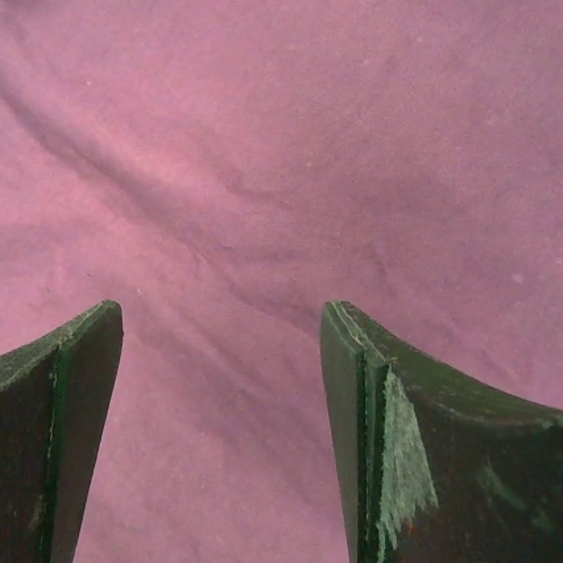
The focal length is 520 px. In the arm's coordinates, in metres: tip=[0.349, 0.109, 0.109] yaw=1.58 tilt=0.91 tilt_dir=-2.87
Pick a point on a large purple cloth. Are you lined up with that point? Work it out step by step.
Large purple cloth: pixel (218, 131)
Spot straight below the gripper: (286, 287)
Error right in the picture: about -0.031 m
Error up in the picture: about 0.071 m
Picture right, in the arm's axes = (cos(yaw), sin(yaw)) = (cos(1.58), sin(1.58)) = (-0.009, 1.000)
Picture up, in the arm's axes = (-sin(yaw), cos(yaw)) = (-1.000, -0.009)
Move = error right * picture right + error up * picture up = -0.031 * (-0.009, 1.000) + 0.071 * (-1.000, -0.009) = (-0.071, -0.032) m
New position = tip + move = (0.349, 0.109) + (-0.071, -0.032) = (0.278, 0.077) m
Length of the move = sqrt((-0.071)^2 + (-0.032)^2) = 0.078 m
Lined up (within 0.02 m)? 0.078 >= 0.02, so no
